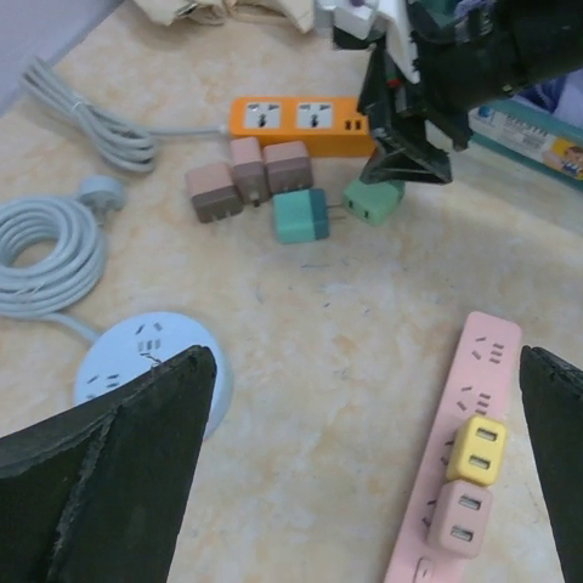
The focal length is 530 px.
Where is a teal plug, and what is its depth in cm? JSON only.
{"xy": [301, 205], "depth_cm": 45.7}
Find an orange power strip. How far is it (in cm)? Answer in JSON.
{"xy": [320, 122], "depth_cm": 49.4}
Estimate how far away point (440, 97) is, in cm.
34.1
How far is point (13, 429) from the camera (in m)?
0.392
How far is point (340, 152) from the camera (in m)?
0.510
